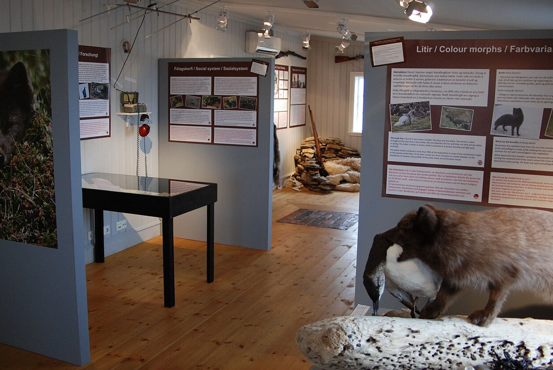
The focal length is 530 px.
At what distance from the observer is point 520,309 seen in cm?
274

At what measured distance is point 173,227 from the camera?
5.56 meters

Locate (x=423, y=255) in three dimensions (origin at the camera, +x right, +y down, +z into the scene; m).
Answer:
(0.47, 0.23, 1.74)

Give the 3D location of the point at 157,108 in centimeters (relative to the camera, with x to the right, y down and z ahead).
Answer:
(-133, -86, 591)

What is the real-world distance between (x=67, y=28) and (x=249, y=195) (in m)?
2.79

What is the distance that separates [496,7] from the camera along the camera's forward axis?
4.65 meters

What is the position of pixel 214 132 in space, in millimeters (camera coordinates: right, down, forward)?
(-670, -559, 5699)

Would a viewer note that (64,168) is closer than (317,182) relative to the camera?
Yes

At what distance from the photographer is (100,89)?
4825 millimetres

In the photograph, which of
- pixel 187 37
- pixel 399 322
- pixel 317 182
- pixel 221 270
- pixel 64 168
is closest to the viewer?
pixel 399 322

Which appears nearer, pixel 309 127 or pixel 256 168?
pixel 256 168

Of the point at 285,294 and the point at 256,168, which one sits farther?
the point at 256,168

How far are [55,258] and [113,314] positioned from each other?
1.03 meters

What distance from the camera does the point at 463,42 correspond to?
9.26 feet

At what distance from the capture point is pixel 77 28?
4.71m

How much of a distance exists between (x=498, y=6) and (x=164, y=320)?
147 inches

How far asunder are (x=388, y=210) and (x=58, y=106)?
194 cm

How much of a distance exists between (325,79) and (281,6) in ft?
14.8

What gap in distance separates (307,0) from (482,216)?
8.55ft

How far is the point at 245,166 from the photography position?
18.5 ft

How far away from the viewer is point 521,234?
1718 mm

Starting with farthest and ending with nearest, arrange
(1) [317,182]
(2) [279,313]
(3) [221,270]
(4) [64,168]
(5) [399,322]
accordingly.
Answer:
(1) [317,182] → (3) [221,270] → (2) [279,313] → (4) [64,168] → (5) [399,322]

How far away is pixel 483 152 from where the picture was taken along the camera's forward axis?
2839 mm
